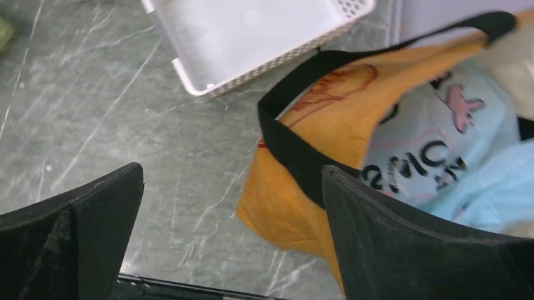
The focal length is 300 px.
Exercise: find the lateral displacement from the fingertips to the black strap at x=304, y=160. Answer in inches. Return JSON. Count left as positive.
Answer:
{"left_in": -2.0}
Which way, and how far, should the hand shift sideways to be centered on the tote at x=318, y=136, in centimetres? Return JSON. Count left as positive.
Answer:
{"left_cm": -6.6}
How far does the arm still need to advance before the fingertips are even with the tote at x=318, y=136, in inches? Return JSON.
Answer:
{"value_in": 2.8}
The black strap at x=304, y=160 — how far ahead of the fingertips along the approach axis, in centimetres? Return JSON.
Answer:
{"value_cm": 4.4}
